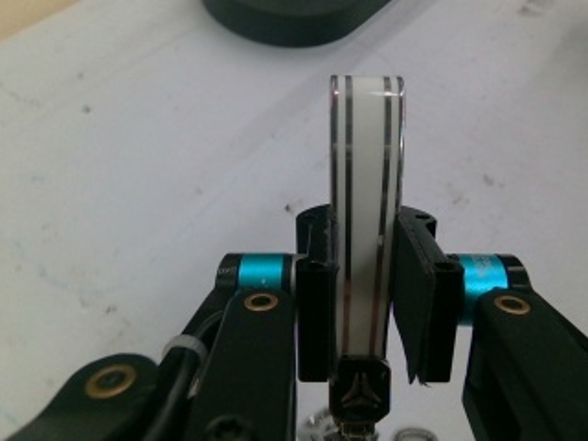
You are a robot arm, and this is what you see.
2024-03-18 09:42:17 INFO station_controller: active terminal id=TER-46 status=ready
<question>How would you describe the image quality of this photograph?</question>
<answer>The image is somewhat soft and grainy, with muted indoor lighting.</answer>
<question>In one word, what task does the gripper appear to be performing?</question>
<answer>Grasping</answer>
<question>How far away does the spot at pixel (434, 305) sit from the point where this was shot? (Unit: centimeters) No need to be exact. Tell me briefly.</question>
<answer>Roughly 7 centimetres.</answer>
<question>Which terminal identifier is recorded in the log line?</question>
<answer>TER-46</answer>
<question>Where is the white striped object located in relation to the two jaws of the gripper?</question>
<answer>The white striped object is between the two black jaws of the gripper.</answer>
